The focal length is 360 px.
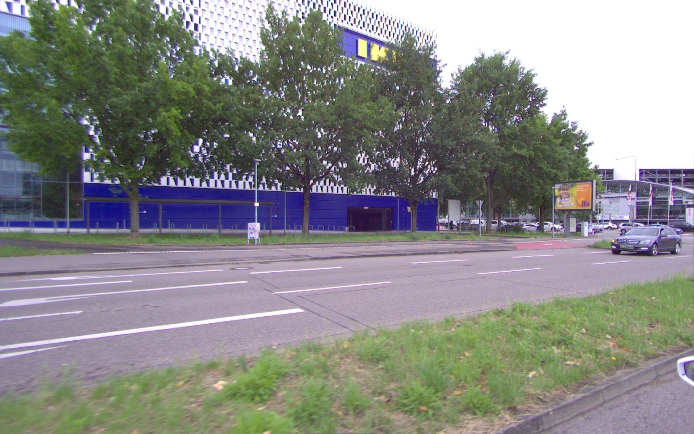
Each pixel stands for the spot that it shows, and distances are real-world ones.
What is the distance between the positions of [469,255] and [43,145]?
2164 centimetres

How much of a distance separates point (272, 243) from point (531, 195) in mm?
35236

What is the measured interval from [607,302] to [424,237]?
71.2 feet

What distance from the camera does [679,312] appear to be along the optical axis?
4.94m

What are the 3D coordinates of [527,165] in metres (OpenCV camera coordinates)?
(18.68, -5.46, 37.36)

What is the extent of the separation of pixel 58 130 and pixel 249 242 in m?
10.1

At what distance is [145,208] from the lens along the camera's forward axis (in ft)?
106

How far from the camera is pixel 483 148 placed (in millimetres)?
32192

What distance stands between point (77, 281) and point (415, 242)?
57.0 feet

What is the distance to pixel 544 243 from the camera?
25.2 metres

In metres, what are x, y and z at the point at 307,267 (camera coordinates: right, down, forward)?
(-1.30, 1.41, 11.00)

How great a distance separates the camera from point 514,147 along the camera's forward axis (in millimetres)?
36109

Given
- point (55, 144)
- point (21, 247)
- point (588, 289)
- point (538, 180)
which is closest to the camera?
point (588, 289)

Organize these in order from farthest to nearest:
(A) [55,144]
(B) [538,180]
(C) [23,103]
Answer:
1. (B) [538,180]
2. (A) [55,144]
3. (C) [23,103]

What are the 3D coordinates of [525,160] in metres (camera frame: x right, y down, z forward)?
(21.39, -6.88, 43.41)

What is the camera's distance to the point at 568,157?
1532 inches

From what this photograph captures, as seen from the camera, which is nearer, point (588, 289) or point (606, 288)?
point (606, 288)

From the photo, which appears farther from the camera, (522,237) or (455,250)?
(522,237)

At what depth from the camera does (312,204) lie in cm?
4173

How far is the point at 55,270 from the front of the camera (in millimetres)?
10862

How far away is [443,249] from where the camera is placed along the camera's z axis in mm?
19143

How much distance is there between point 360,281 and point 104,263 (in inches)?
359

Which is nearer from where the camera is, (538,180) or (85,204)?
(85,204)
